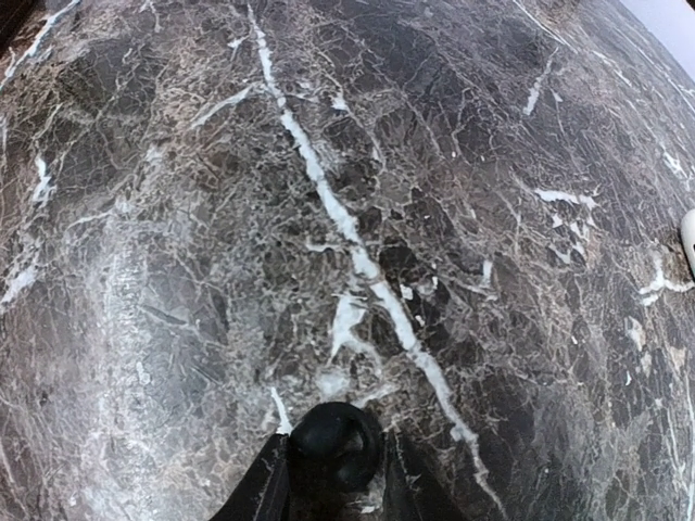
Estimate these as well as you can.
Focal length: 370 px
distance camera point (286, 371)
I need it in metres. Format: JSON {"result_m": 0.107}
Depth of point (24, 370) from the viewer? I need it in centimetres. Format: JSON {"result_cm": 9.3}
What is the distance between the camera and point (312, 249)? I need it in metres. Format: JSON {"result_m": 0.124}
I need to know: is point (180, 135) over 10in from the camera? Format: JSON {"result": false}
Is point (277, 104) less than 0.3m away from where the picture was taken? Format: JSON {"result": true}
